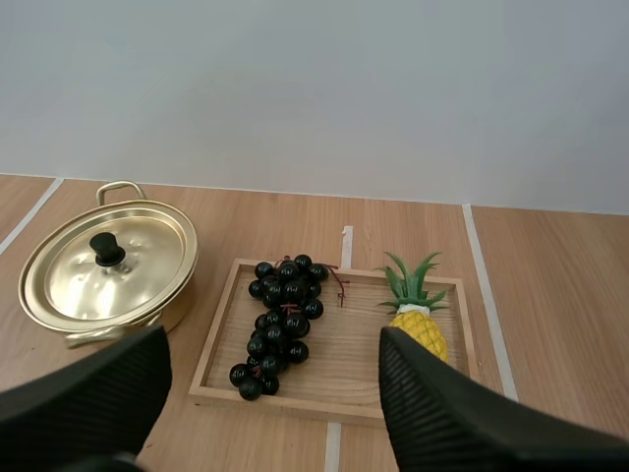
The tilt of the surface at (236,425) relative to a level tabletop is 0°.
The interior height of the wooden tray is 0.6 in.
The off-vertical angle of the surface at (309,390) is 89°.
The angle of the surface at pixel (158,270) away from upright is 84°.
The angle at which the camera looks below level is 47°.
